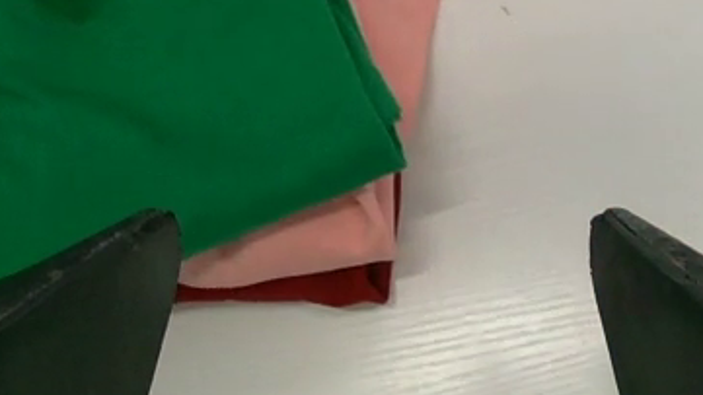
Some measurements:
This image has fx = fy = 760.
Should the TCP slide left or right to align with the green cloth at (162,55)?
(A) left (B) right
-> A
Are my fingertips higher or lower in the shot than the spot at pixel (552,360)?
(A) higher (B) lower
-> A
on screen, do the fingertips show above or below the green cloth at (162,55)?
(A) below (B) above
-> A
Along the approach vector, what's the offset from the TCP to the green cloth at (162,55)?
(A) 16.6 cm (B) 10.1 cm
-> A
